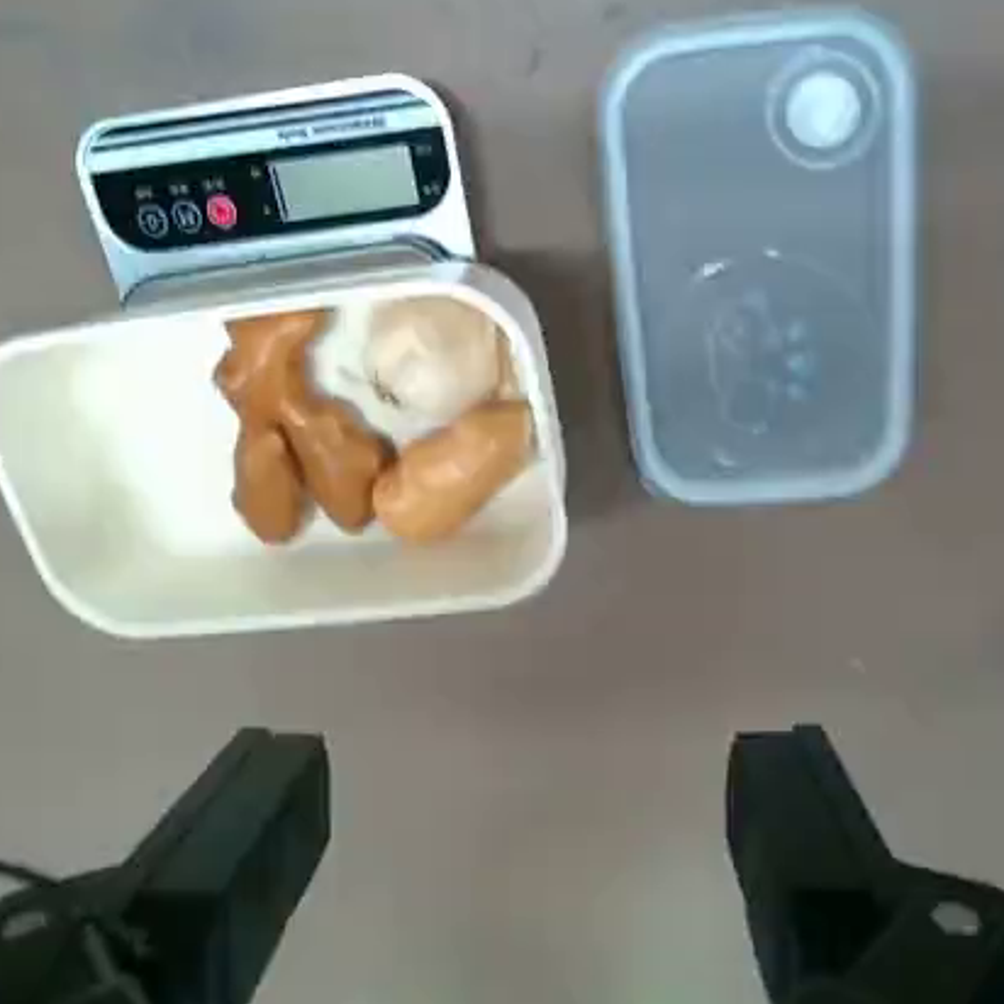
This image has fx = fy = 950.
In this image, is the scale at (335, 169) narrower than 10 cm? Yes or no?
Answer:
yes
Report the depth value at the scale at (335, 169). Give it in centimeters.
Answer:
34.9 cm
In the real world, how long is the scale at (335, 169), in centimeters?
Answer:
14.7 cm
